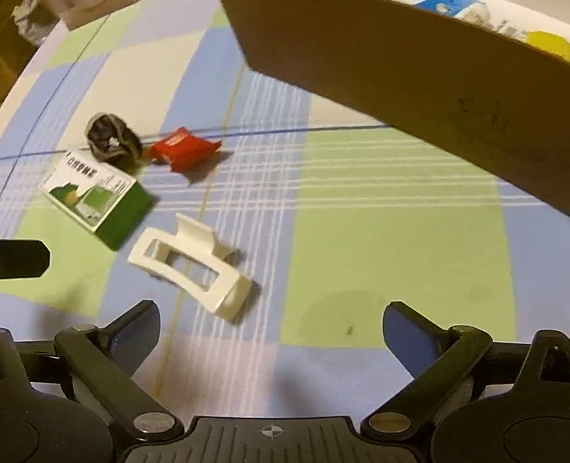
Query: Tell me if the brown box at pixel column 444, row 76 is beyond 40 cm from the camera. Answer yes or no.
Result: no
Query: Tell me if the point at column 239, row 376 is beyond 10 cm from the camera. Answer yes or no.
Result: yes
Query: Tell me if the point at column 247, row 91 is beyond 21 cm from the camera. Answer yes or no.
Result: yes
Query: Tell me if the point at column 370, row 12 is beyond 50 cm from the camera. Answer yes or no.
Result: no
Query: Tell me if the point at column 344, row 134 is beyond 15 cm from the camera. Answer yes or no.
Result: yes
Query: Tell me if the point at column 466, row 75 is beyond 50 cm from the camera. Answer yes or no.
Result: no
